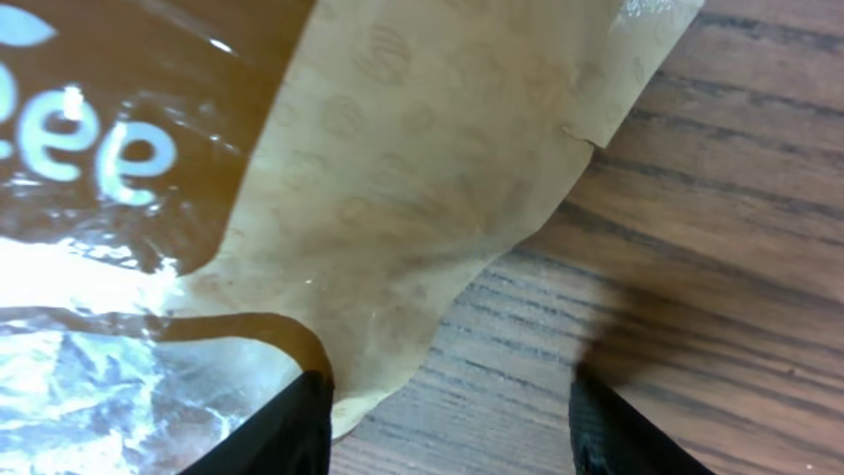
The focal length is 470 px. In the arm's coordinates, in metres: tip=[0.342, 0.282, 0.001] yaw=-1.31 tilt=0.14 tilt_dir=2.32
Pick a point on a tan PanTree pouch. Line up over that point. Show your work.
Tan PanTree pouch: at (299, 131)
Where the gripper would land: (464, 373)
Gap right in the picture: about -0.027 m
Gap up in the picture: about 0.053 m
Picture right, in the arm's axes = (cos(yaw), sin(yaw)) = (cos(-1.31), sin(-1.31)) = (0.258, -0.966)
Picture up, in the arm's axes = (-sin(yaw), cos(yaw)) = (0.966, 0.258)
Move = gap right * picture right + gap up * picture up = -0.027 * (0.258, -0.966) + 0.053 * (0.966, 0.258) = (0.044, 0.040) m
Goal = tip + move = (0.342, 0.282) + (0.044, 0.040) = (0.386, 0.322) m
Distance to move = sqrt(0.044^2 + 0.040^2) = 0.059 m
Lined up before the move (within 0.02 m)? 0.059 >= 0.02, so no
